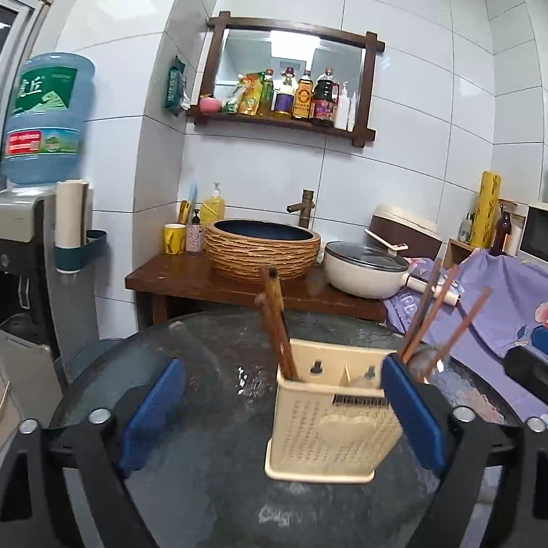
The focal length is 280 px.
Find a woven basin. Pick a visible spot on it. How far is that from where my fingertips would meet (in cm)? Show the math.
Where the fingertips would meet: pixel (283, 353), depth ≈ 13.1 cm
Woven basin: pixel (238, 245), depth ≈ 77.9 cm
Ahead = object depth - fingertip depth = 77.9 - 13.1 = 64.8 cm
Right of the fingertips ≈ -12.5 cm
Down from the fingertips ≈ -13.0 cm
Straight-line distance = sqrt(ahead^2 + right^2 + down^2) = sqrt(64.8^2 + (-12.5)^2 + (-13.0)^2) = 67.3 cm
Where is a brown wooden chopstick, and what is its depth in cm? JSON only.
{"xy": [477, 305], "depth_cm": 22.1}
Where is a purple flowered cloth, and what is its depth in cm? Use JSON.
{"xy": [519, 296], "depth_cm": 72.6}
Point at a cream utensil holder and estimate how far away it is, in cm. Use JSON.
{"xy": [336, 428], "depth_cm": 23.5}
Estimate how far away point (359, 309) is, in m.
0.80
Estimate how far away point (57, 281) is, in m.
0.60
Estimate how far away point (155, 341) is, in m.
0.50
